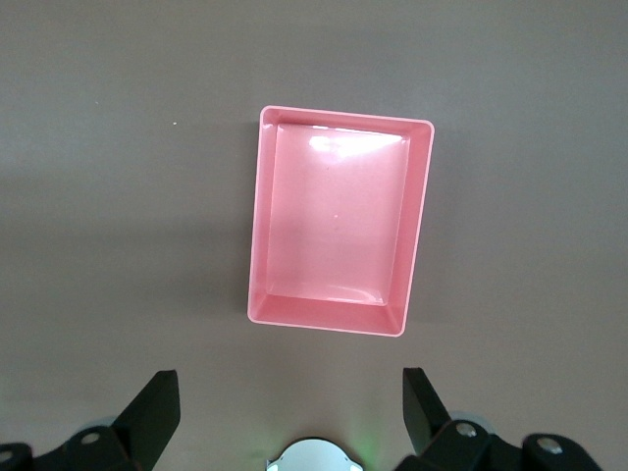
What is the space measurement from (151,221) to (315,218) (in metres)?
0.285

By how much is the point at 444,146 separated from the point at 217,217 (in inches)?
15.53

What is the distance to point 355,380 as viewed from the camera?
2.304ft

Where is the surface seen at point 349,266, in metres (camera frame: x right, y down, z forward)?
(0.058, 0.051, 0.659)

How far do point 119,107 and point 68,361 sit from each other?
1.591 feet

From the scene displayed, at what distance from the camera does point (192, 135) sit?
0.625 m

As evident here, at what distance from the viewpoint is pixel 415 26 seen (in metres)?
0.580

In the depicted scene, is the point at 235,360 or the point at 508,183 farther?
the point at 235,360

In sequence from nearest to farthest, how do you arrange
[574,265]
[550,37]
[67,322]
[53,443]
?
1. [550,37]
2. [574,265]
3. [67,322]
4. [53,443]

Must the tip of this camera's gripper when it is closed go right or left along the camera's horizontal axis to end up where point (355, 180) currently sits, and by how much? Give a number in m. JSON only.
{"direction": "right", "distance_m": 0.076}

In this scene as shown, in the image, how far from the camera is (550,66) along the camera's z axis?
583 millimetres

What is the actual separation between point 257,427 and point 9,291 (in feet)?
1.726

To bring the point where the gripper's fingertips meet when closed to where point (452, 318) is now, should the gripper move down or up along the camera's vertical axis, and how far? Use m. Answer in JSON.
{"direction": "down", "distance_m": 0.085}

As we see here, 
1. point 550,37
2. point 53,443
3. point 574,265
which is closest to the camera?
point 550,37

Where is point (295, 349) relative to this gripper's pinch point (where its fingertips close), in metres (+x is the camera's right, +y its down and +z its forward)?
(-0.026, 0.147, 0.530)

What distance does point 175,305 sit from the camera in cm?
68.6

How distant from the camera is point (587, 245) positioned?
25.05 inches

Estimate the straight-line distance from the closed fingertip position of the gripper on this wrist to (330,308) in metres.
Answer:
0.488

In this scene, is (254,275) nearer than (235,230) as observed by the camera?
Yes

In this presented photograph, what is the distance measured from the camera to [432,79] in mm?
594

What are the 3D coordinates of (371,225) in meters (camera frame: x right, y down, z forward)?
(0.093, -0.020, 0.643)

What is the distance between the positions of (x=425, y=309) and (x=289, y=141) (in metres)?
0.372

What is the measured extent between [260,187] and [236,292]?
216 mm

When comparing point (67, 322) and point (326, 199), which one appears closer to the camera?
point (326, 199)

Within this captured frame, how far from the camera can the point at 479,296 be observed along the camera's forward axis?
66.1 cm

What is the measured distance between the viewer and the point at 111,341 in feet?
2.315

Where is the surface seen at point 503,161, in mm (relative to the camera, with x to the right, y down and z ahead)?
(305, -123, 614)
